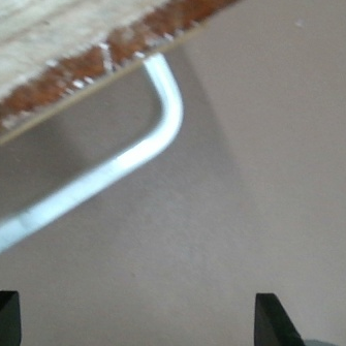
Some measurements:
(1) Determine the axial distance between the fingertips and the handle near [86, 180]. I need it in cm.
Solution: 11.9cm.
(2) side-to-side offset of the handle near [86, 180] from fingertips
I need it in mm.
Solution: Left 41mm.
